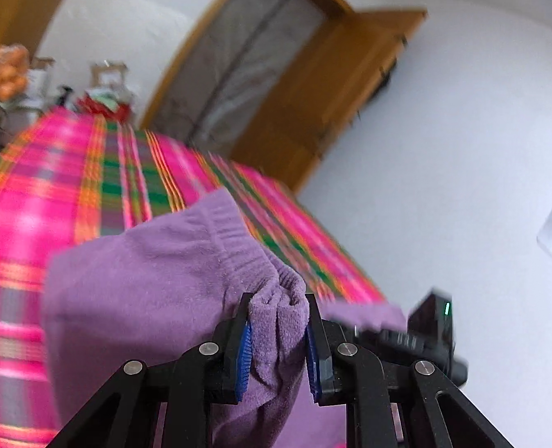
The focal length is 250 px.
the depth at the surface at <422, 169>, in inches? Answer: 40.6 inches.
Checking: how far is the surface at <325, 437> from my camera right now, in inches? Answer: 6.4 inches.
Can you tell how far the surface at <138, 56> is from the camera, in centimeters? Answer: 108.8 centimeters.
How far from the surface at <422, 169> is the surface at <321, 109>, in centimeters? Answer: 62.5 centimeters.
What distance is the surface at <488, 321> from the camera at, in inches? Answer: 26.4 inches.
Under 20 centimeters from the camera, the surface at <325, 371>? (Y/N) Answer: Y.
